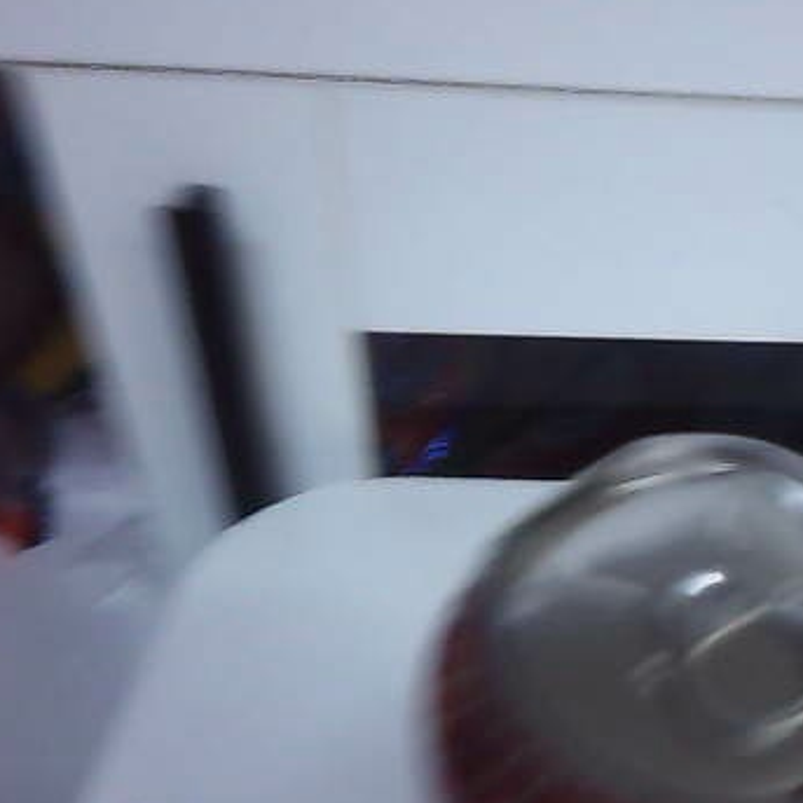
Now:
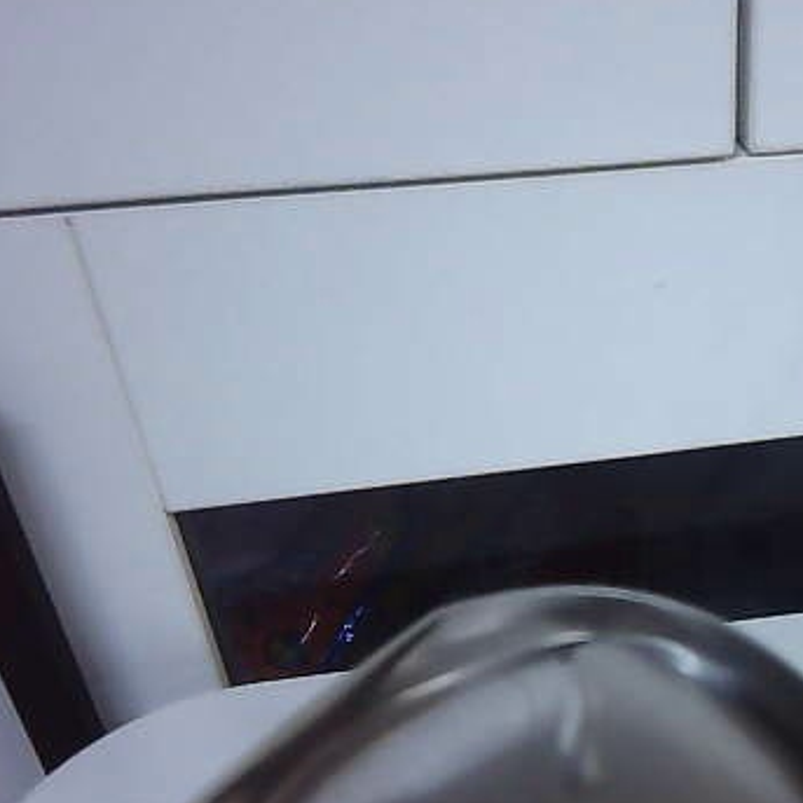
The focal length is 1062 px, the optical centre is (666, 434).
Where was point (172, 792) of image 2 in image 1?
[339, 548]
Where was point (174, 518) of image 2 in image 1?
[357, 336]
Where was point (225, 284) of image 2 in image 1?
[433, 154]
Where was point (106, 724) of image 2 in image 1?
[278, 489]
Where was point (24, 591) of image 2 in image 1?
[240, 375]
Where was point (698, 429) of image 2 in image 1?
[790, 326]
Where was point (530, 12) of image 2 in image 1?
out of view
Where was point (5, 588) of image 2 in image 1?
[226, 371]
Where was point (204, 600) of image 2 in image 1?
[370, 404]
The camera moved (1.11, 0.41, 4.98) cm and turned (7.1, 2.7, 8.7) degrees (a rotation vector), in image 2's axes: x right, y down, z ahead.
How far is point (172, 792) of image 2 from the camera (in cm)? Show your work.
In image 1: (339, 548)
Lens distortion: small
Corrected for the turn = (339, 548) rotated by (-7.1, -2.7, -8.7) degrees = (307, 741)
Shift in x = 307 - 172 = 135 px
Pixels from centre = 307 - 666 = -359 px
Depth = (focal length × move right - pixels from centre × move ahead) / shift = (1062 × 1.11 - (-359) × 4.98) / 135 = (1178.82 - (-1787.82)) / 135 = 2966.64 / 135 = 22.0 cm
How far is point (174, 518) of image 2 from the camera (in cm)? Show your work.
In image 1: (357, 336)
Lens distortion: small
Corrected for the turn = (357, 336) rotated by (-7.1, -2.7, -8.7) degrees = (301, 519)
Shift in x = 301 - 174 = 127 px
Pixels from centre = 301 - 666 = -365 px
Depth = (focal length × move right - pixels from centre × move ahead) / shift = (1062 × 1.11 - (-365) × 4.98) / 127 = (1178.82 - (-1817.7)) / 127 = 2996.52 / 127 = 23.6 cm
